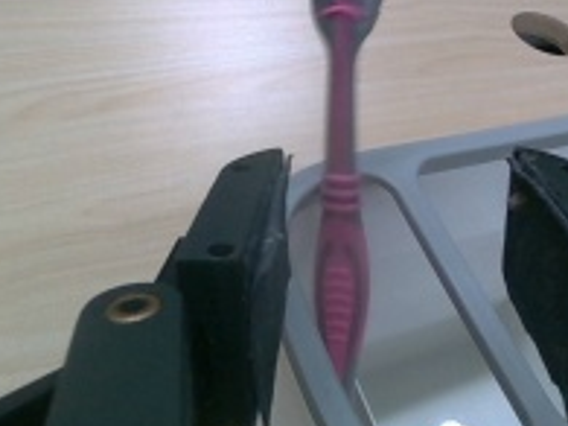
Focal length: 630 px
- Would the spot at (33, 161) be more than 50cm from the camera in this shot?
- No.
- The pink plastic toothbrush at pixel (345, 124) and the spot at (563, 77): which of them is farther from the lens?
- The spot at (563, 77).
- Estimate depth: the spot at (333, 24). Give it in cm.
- 10.3cm.
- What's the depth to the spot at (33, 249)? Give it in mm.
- 247mm.
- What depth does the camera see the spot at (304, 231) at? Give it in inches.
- 4.4in.
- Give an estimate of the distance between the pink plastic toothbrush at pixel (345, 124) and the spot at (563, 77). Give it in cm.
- 33.3cm.
